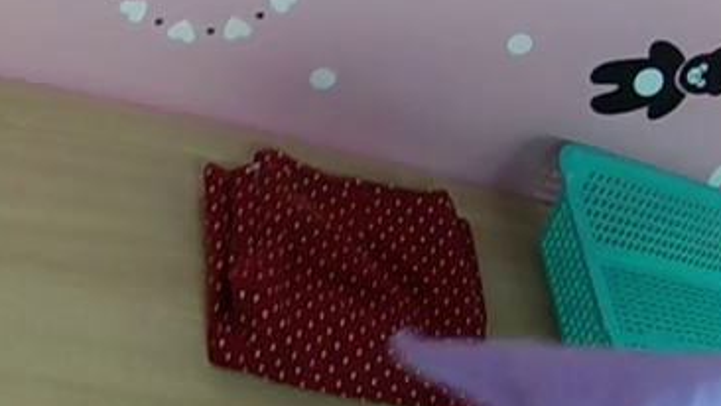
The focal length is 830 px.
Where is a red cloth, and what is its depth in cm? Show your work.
Position in the image: (324, 265)
Edge pixels: (207, 256), (483, 302)
Size in the image = √((483 - 207)² + (302 - 256)²) = 280 px
Real size ≈ 22.6 cm
Distance = focal length · real size / size in the image = 830 · 22.6 / 280 = 67.0 cm
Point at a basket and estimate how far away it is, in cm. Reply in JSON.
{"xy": [662, 261], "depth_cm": 82.5}
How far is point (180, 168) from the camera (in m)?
0.686
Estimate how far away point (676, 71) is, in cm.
68.5
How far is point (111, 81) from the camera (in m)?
0.700
